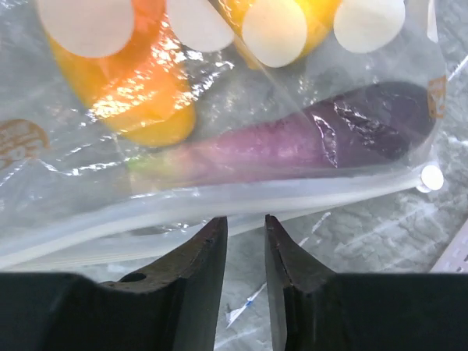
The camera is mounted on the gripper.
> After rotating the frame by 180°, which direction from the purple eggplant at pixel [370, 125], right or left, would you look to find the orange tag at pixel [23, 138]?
right
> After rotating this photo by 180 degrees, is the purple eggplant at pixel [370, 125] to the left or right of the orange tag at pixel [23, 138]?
left
